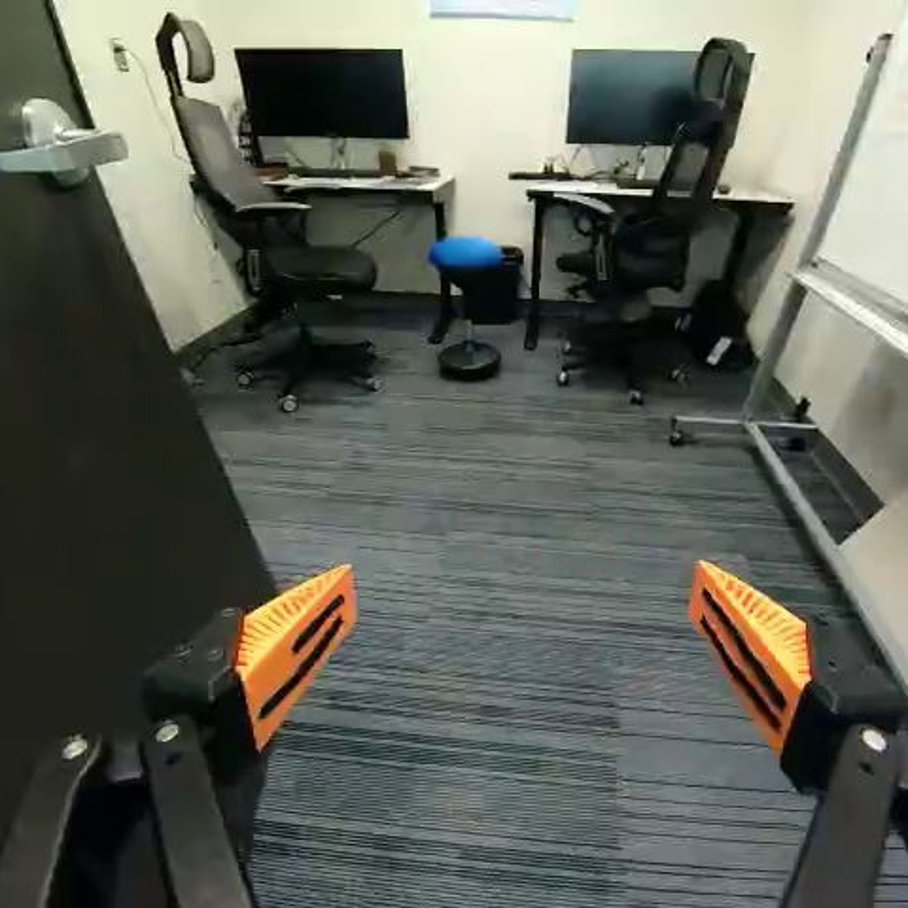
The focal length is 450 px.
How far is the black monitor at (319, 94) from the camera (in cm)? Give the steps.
Actual span ≈ 80.8 cm
Edge pixels: (244, 94), (405, 94)
Span in the image = 405 - 244 = 161 px
Depth = focal length × actual span / span in the image = 450 × 80.8 / 161 = 225.8 cm
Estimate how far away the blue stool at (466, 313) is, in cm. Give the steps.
Actual span ≈ 60.7 cm
Edge pixels: (466, 237), (466, 379)
Span in the image = 379 - 237 = 142 px
Depth = focal length × actual span / span in the image = 450 × 60.7 / 142 = 192.4 cm
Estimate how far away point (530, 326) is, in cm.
258.3
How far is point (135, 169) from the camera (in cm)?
188.4
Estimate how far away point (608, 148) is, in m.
2.335
